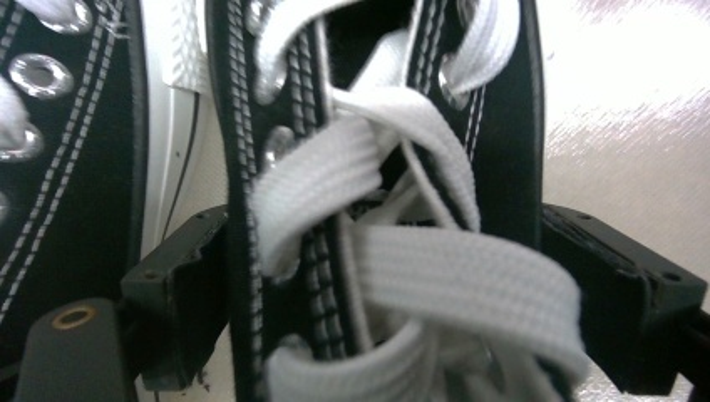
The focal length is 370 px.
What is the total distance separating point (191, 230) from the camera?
8.1 cm

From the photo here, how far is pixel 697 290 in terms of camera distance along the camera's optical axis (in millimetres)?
61

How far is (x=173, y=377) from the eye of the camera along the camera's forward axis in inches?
2.65

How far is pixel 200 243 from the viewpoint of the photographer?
0.075m

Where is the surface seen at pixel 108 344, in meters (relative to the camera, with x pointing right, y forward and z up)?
(-0.037, 0.054, -0.021)

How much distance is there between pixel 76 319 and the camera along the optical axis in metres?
0.061

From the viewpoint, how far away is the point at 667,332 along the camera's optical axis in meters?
0.063

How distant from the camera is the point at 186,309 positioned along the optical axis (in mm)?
68

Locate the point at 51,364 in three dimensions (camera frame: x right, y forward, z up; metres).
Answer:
(-0.043, 0.051, -0.023)

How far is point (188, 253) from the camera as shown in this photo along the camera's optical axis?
7.1 cm

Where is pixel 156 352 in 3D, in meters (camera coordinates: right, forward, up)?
(-0.036, 0.067, -0.028)

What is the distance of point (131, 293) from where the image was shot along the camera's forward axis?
0.212 feet
